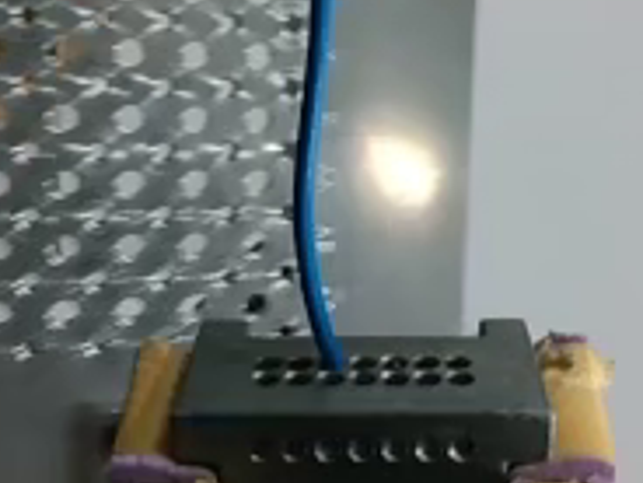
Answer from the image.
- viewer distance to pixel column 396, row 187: 354 millimeters
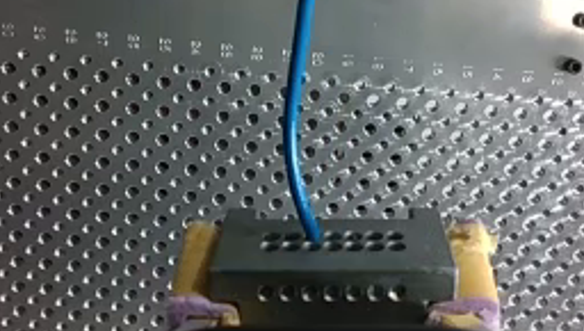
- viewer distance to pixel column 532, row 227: 491 millimeters
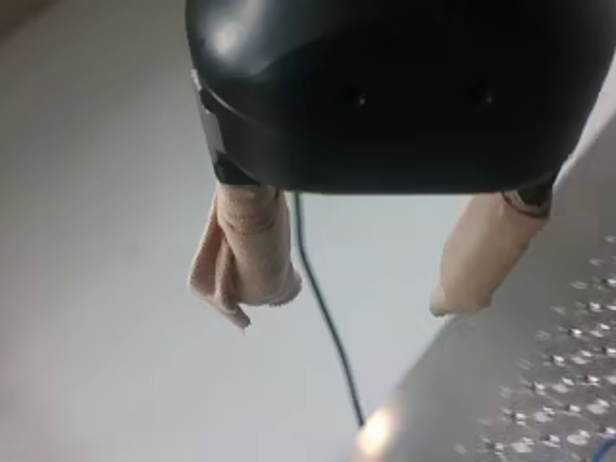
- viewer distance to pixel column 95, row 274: 1391 millimeters
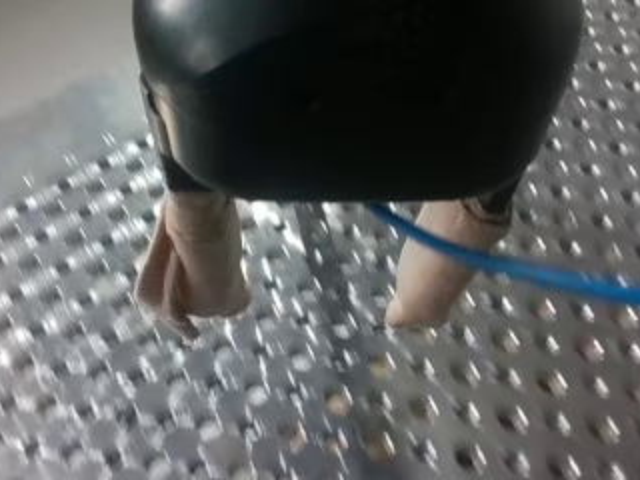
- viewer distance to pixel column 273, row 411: 203 millimeters
